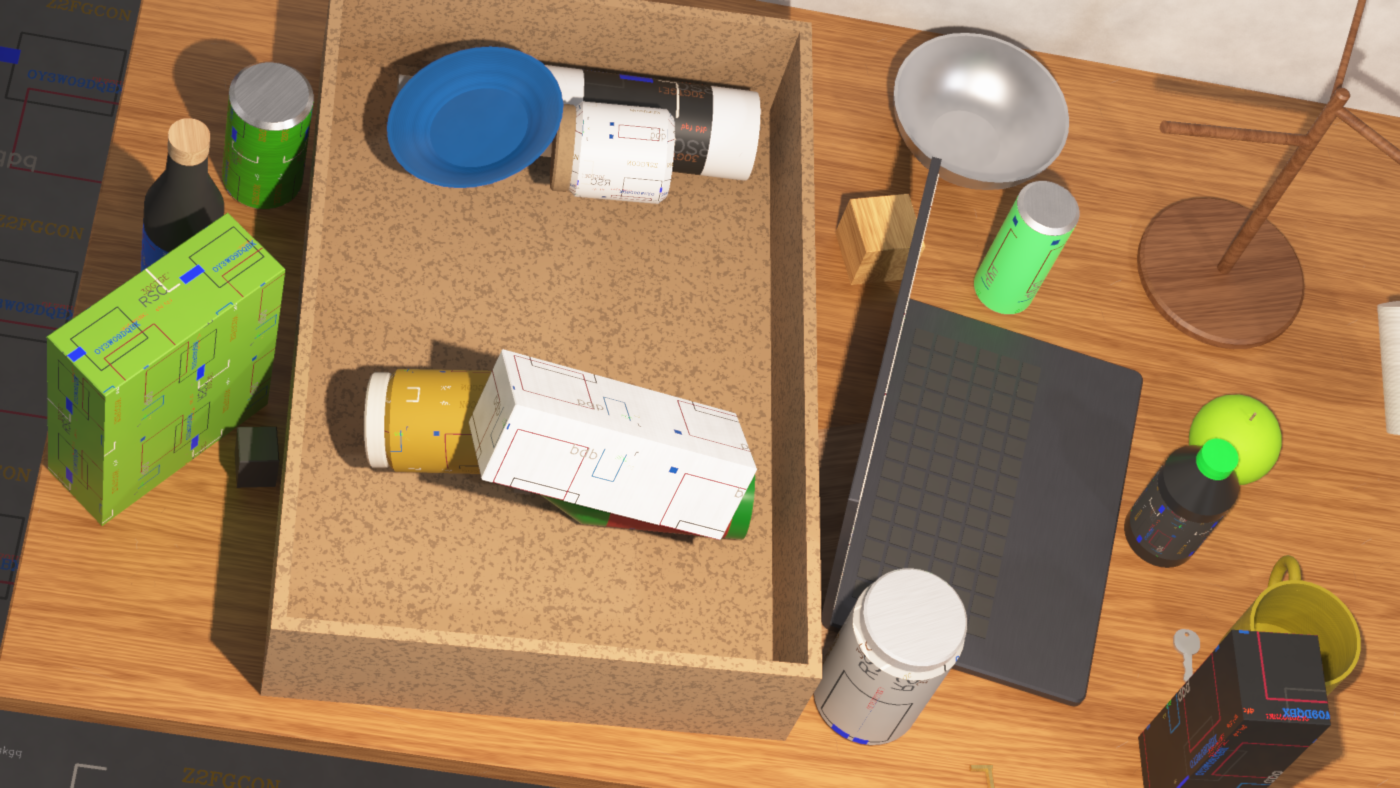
In this image, the depth of the box at x=1239, y=715 is roughly 2.0m.
Of the spot at x=75, y=239 and the jar at x=613, y=152, the one in front from the camera's view is the jar at x=613, y=152.
Between the spot at x=372, y=93 and the spot at x=63, y=344, the more distant from the lens is the spot at x=372, y=93.
From the lens, the can at x=1026, y=247 is about 2.2m away.
